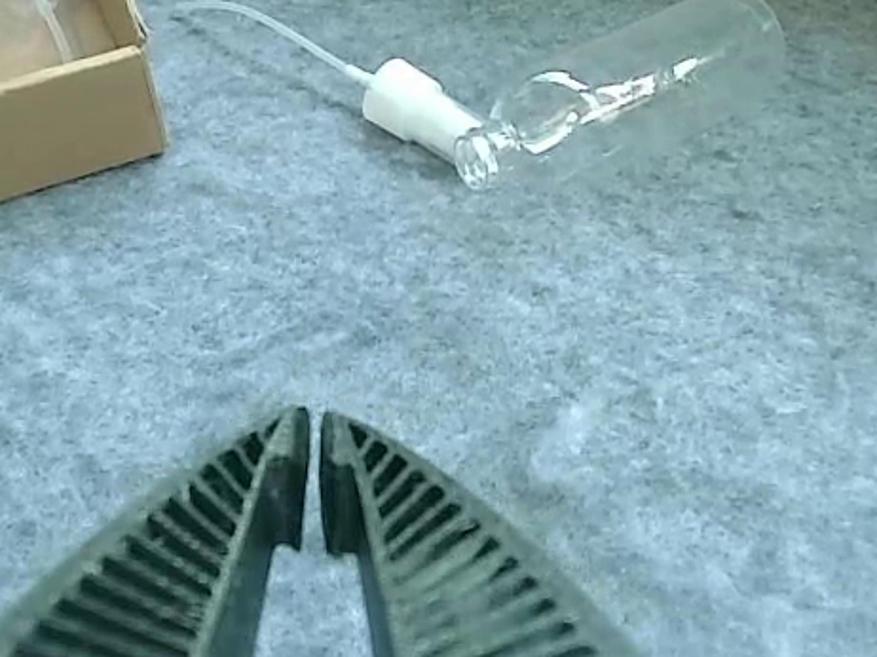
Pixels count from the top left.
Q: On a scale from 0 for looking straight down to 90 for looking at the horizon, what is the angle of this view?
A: 37 deg.
